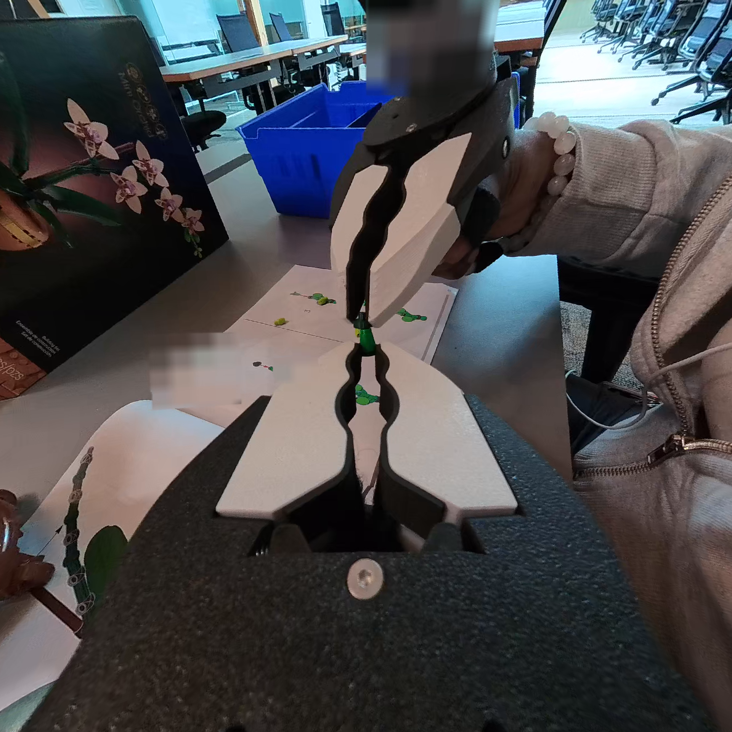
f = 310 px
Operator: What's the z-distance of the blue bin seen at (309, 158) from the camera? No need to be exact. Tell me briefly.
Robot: Looks like 35 cm.
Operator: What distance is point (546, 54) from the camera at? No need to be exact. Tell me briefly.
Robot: Its depth is about 447 cm.
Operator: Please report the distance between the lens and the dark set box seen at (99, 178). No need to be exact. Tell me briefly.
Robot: Roughly 25 cm.
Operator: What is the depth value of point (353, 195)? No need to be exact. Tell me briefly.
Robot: Point (353, 195) sits about 16 cm away.
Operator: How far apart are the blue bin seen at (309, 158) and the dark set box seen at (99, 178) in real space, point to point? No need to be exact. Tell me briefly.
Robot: About 20 cm, straight-line.
